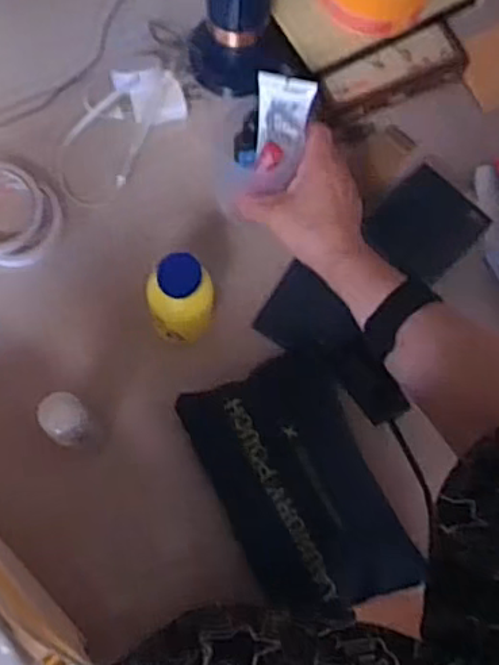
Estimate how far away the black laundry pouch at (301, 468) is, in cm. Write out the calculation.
Endpoints: (253, 370), (364, 601)
Real size: about 21.6 cm
Apparent size = sqrt((364 - 253)^2 + (601 - 370)^2) = 256 px
Focal length: about 750 px
Depth = focal length * real size / apparent size = 750 * 21.6 / 256 = 63.3 cm
